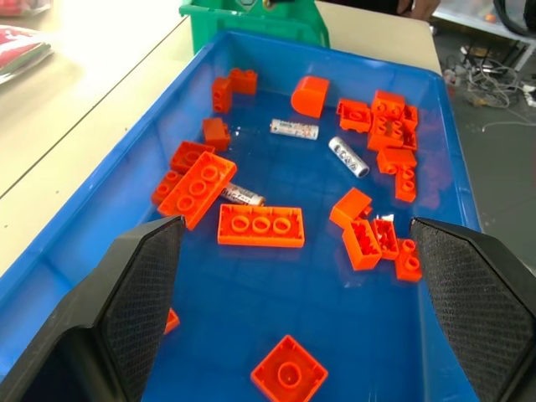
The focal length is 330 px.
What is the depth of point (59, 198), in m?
0.25
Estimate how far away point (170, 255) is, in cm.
8.8
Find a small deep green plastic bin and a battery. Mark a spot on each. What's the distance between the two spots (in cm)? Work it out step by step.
Small deep green plastic bin: pixel (276, 21), depth ≈ 32.7 cm
Battery: pixel (307, 131), depth ≈ 30.6 cm
Difference in the image plane ≈ 11.9 cm
Depth difference = 32.7 - 30.6 = 2.1 cm
Distance = √(difference in the image plane² + depth difference²) = √(11.9² + 2.1²) = 12.1 cm
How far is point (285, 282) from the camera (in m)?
0.22
